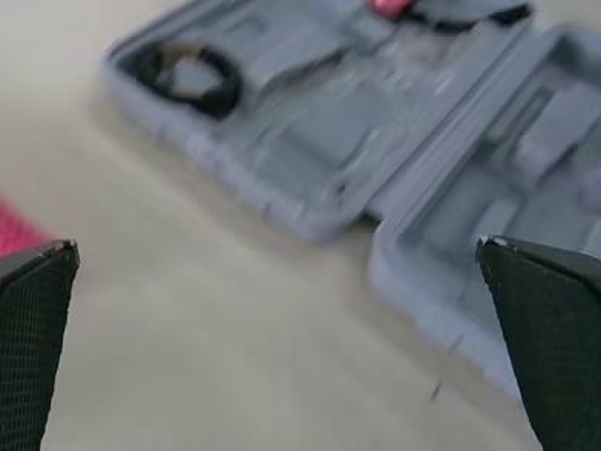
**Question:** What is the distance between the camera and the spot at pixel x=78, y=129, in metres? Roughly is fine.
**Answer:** 0.23 metres from the camera.

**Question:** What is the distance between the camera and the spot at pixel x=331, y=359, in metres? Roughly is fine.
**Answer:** 0.19 metres from the camera.

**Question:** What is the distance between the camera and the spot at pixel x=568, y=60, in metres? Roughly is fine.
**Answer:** 0.31 metres from the camera.

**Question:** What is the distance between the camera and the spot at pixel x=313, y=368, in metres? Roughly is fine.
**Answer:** 0.19 metres from the camera.

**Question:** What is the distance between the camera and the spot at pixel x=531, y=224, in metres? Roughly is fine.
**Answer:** 0.24 metres from the camera.

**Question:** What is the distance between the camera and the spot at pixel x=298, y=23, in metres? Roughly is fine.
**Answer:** 0.28 metres from the camera.

